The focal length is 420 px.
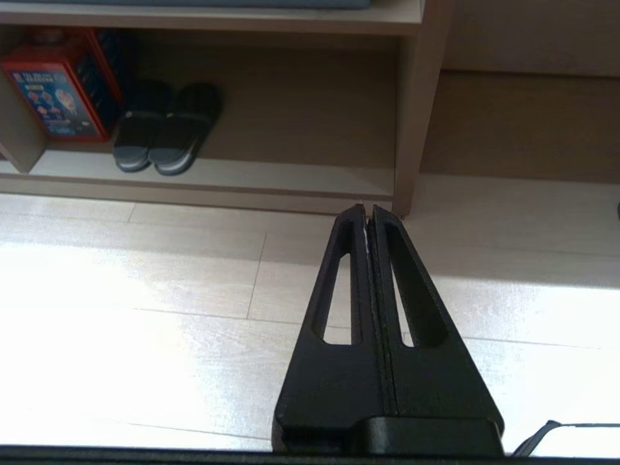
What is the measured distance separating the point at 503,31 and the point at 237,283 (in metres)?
0.904

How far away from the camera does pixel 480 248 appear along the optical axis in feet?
2.748

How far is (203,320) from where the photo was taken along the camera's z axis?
2.601 ft

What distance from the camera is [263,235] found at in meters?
0.893

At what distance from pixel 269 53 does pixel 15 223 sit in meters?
0.728

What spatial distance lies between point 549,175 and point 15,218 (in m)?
1.200

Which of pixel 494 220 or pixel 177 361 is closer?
pixel 177 361

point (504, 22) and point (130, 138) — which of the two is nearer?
point (130, 138)

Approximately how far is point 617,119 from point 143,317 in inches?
46.66

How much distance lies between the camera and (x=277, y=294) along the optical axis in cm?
81.4

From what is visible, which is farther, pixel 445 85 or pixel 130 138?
pixel 445 85

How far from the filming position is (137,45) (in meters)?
1.151

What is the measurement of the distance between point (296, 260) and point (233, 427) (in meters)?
0.325

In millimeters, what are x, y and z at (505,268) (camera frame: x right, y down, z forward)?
(385, 71, 807)

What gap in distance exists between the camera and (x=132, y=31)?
1116mm

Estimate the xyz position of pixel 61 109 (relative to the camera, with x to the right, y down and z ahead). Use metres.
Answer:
(-0.519, -0.258, 0.904)

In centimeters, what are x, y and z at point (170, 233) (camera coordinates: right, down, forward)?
(-29.6, 0.2, 90.9)

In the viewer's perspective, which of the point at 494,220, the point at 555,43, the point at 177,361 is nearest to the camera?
the point at 177,361

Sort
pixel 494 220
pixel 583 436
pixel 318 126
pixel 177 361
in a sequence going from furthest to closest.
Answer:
pixel 318 126
pixel 494 220
pixel 177 361
pixel 583 436

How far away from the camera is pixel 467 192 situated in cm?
91.7

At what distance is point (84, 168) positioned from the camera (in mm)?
930

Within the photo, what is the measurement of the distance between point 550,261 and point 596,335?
0.523 feet

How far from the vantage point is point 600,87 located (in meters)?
1.075
